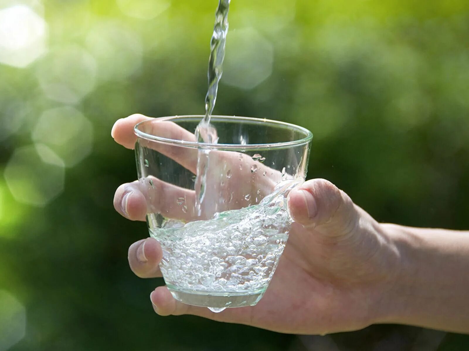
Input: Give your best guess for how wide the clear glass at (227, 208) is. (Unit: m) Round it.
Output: 0.09 m
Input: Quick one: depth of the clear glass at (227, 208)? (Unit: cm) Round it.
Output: 44 cm
